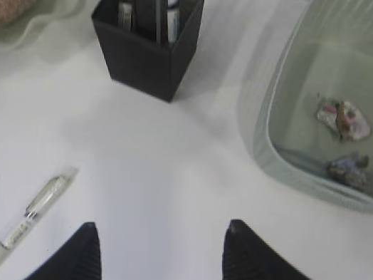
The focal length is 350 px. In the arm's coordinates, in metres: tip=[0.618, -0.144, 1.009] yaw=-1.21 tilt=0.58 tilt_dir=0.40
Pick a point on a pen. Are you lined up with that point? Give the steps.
Pen: at (20, 231)
Going straight down, the gripper lands at: (162, 217)
Offset right in the picture ≈ -0.132 m
Offset up in the picture ≈ -0.011 m
Picture right, in the arm's axes = (cos(yaw), sin(yaw)) = (cos(-1.21), sin(-1.21)) = (0.353, -0.936)
Picture up, in the arm's axes = (-sin(yaw), cos(yaw)) = (0.936, 0.353)
Move = offset right · picture right + offset up · picture up = -0.132 · (0.353, -0.936) + (-0.011) · (0.936, 0.353) = (-0.057, 0.120) m
New position = tip + move = (0.618, -0.144) + (-0.057, 0.120) = (0.561, -0.024) m
Length of the move = √((-0.057)² + 0.120²) = 0.133 m
Lined up (within 0.02 m)? 0.133 ≥ 0.02, so no
